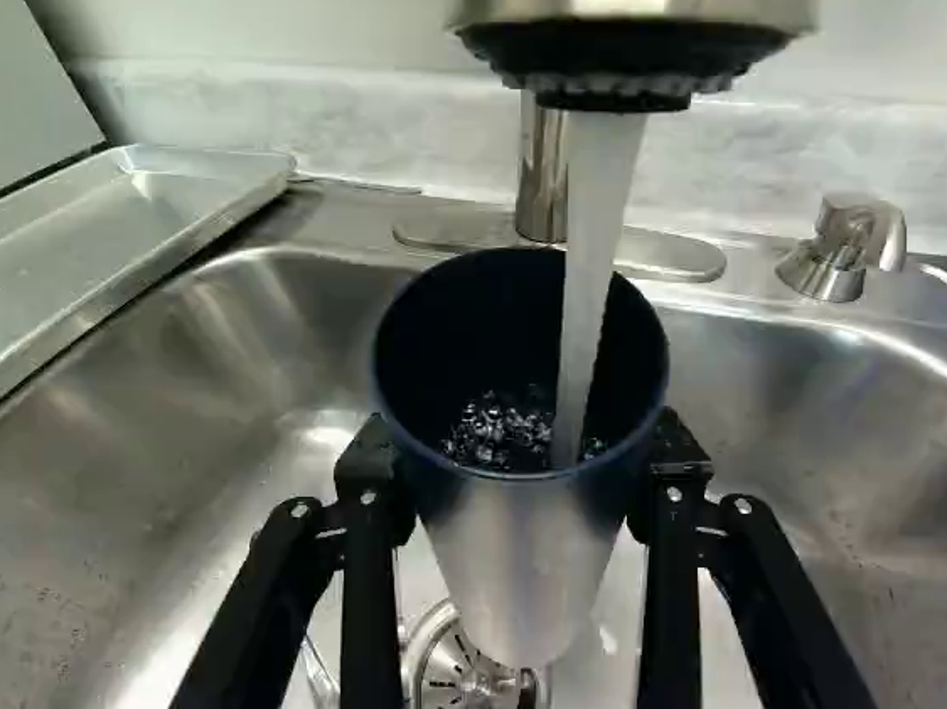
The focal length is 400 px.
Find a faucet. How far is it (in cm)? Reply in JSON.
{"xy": [860, 229], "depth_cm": 23.4}
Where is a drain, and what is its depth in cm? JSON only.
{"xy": [447, 674], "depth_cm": 30.2}
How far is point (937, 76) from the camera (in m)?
0.280
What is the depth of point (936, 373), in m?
0.238
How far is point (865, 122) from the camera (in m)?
0.288
